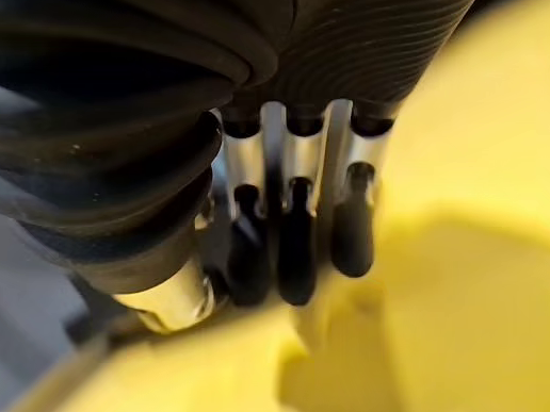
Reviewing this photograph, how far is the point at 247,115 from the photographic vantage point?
0.102 m

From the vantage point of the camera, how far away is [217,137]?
6.8 cm

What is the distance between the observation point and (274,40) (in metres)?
0.064

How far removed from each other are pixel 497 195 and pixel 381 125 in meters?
0.060

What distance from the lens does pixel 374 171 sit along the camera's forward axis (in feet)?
0.377

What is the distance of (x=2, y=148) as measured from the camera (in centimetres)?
4.4

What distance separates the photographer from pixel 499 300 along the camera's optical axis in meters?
0.097

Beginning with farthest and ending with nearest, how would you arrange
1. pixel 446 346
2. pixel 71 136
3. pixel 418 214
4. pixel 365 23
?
pixel 418 214 > pixel 446 346 > pixel 365 23 > pixel 71 136

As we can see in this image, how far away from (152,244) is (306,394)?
0.077 metres

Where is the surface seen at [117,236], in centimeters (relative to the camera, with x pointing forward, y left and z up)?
(6.1, 3.0, -0.6)

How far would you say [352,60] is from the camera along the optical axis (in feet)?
0.248

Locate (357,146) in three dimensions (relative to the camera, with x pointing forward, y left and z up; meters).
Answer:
(0.107, -0.026, 0.019)

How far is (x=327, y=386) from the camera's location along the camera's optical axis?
0.104 m

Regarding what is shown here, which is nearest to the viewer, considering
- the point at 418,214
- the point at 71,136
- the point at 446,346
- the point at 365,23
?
the point at 71,136

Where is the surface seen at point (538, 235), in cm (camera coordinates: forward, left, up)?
(10.5, -8.1, -0.9)

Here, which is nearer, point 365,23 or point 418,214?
point 365,23

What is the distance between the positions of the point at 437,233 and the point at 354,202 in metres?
0.038

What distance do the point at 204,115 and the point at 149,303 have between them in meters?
0.048

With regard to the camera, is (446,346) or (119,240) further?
(446,346)

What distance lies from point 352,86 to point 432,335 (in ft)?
0.252

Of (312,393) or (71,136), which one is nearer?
(71,136)

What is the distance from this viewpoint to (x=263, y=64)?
0.066m

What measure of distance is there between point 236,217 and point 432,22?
0.244 feet
